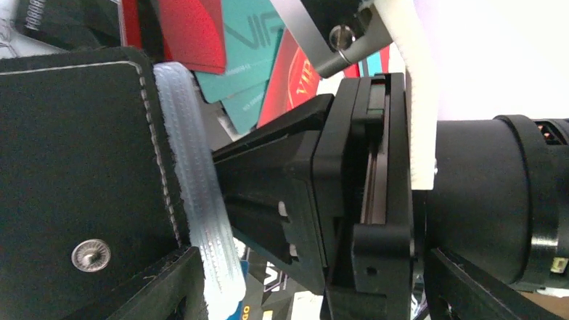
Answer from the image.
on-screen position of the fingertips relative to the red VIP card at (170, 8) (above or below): below
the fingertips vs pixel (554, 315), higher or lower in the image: higher
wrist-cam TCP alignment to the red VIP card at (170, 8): left 7.0 centimetres / up 7.0 centimetres
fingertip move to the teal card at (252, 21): left 3.9 centimetres / up 6.2 centimetres / forward 14.0 centimetres
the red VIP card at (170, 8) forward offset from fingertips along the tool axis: 9.3 centimetres
